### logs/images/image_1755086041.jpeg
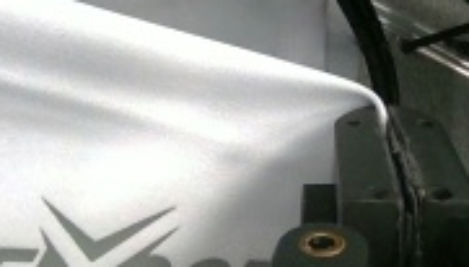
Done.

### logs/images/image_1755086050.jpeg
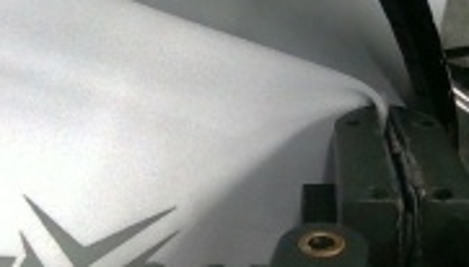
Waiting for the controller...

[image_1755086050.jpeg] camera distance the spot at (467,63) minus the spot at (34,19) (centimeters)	110
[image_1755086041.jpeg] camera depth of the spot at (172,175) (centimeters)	16
